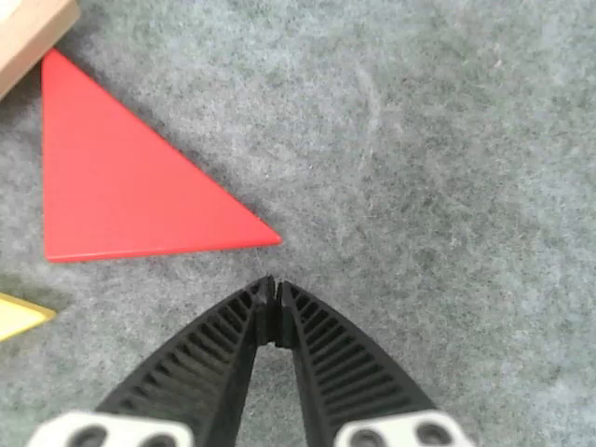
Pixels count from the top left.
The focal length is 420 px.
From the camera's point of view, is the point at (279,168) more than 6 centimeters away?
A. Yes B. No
A

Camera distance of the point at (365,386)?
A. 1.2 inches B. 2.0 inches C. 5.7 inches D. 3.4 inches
D

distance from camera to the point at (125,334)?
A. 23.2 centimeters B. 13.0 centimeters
B

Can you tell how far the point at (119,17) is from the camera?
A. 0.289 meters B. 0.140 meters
B

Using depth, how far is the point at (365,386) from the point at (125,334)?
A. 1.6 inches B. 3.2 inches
B

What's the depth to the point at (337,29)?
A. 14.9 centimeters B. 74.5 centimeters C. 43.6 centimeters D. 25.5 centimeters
A

